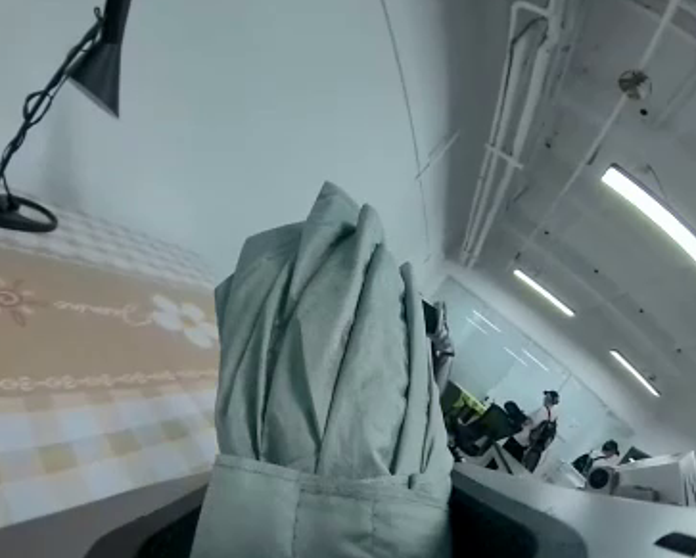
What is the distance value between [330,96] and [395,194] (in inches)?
48.37

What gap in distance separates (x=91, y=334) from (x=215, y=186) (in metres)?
0.90

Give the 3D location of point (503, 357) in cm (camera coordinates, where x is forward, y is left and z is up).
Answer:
(474.8, -281.5, -135.2)

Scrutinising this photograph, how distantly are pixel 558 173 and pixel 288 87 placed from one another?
11.976ft

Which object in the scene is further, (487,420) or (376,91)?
(487,420)

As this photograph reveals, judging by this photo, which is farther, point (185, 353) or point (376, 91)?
point (376, 91)

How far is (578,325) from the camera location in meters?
4.35

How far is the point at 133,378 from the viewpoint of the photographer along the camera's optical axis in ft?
1.05

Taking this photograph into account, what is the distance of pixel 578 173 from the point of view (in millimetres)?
2107

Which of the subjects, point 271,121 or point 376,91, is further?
point 376,91

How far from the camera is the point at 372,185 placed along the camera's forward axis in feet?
6.70

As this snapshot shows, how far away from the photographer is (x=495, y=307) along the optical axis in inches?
193.14

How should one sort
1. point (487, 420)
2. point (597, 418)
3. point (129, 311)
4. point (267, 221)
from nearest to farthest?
point (129, 311) < point (267, 221) < point (487, 420) < point (597, 418)

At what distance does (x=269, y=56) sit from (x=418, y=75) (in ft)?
3.81

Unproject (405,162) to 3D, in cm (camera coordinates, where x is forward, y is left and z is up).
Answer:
(220.6, -44.5, 91.5)

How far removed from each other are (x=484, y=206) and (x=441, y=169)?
838 millimetres

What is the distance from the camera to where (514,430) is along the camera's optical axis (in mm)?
2454

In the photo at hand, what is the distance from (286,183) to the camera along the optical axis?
1394 mm

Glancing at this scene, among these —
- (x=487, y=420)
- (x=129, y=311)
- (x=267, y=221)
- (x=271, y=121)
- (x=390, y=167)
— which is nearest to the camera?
(x=129, y=311)

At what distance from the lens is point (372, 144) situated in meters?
1.77

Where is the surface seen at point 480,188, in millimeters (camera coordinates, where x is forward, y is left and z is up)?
(3063, -1455, 1023)

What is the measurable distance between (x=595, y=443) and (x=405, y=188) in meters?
5.64

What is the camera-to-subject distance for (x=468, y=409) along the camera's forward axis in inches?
137.74
